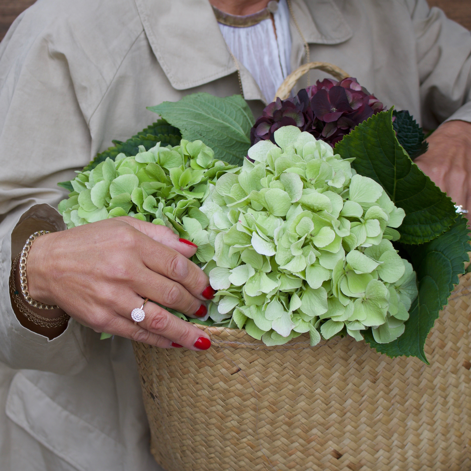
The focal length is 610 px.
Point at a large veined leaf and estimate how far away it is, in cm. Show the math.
Position in the image: (398, 178)
Edge pixels: (358, 125), (441, 233)
Span in the image = √((441 − 358)² + (233 − 125)²) = 136 px
True span ≈ 11.6 cm
Depth = focal length × true span / span in the image = 610 × 11.6 / 136 = 52.0 cm
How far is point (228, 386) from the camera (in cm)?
51.1
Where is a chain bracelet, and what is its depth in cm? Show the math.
Position in the image: (23, 272)
Edge pixels: (28, 237), (34, 307)
Span in the image = √((34 − 28)² + (307 − 237)²) = 70 px
True span ≈ 6.5 cm
Depth = focal length × true span / span in the image = 610 × 6.5 / 70 = 56.6 cm
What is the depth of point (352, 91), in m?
0.591
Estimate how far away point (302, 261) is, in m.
0.469
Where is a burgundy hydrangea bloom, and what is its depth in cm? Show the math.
Position in the image: (319, 111)
Edge pixels: (252, 128), (377, 100)
Span in the image = √((377 − 252)² + (128 − 100)²) = 128 px
True span ≈ 12.3 cm
Depth = focal length × true span / span in the image = 610 × 12.3 / 128 = 58.6 cm
